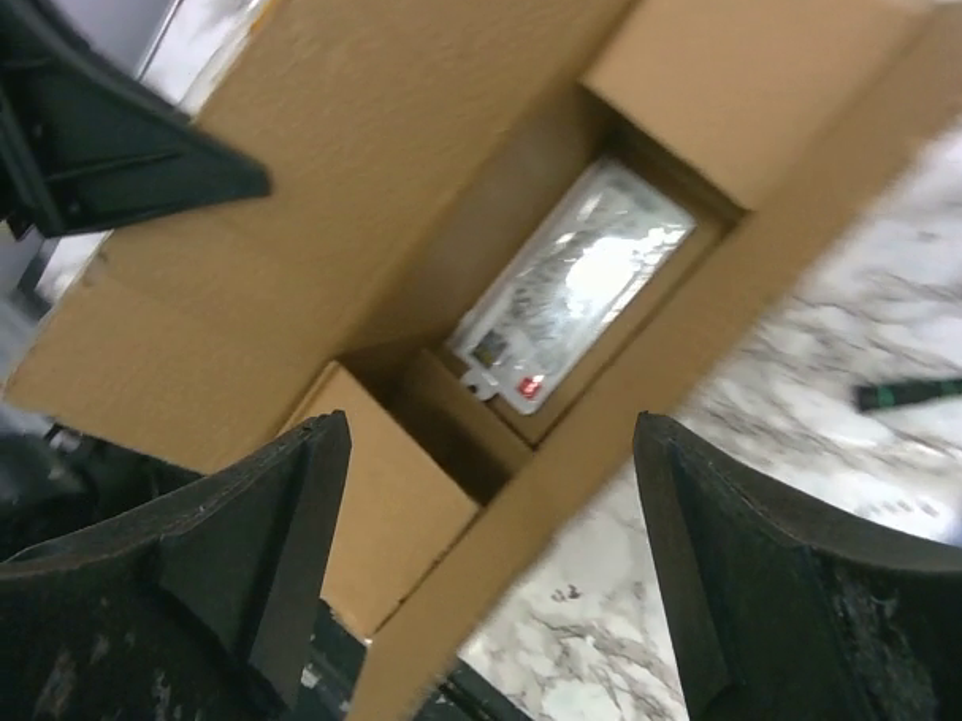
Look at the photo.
<question>In gripper-forward terms, how far away is the cardboard near <420, 119> from the tips?</question>
<answer>18.7 cm</answer>
<question>How far is the cardboard near <420, 119> displaced sideways from the gripper fingers?</question>
<answer>left: 3.6 cm</answer>
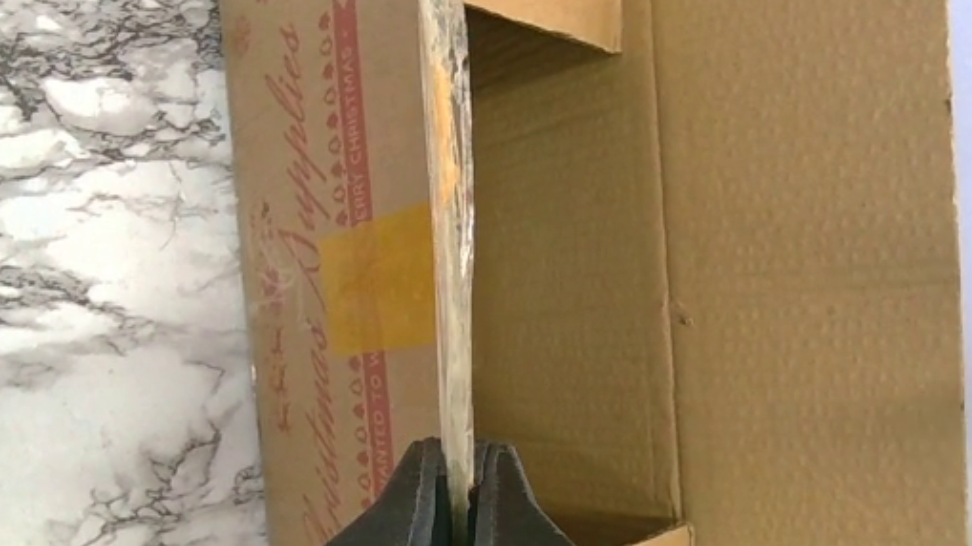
<question>In gripper-forward terms, how far away is the box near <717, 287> from the tips?</question>
<answer>13.5 cm</answer>
<question>How far is the box displaced sideways from the gripper fingers?</question>
<answer>right: 9.4 cm</answer>
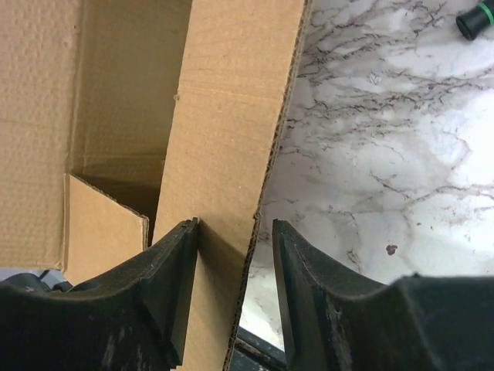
<question>In gripper-forward terms, how far away is the cardboard near <93, 92> from the tips?</question>
<answer>15.2 cm</answer>
<question>How far is the cardboard near <93, 92> displaced sideways from the gripper fingers?</question>
<answer>left: 12.9 cm</answer>
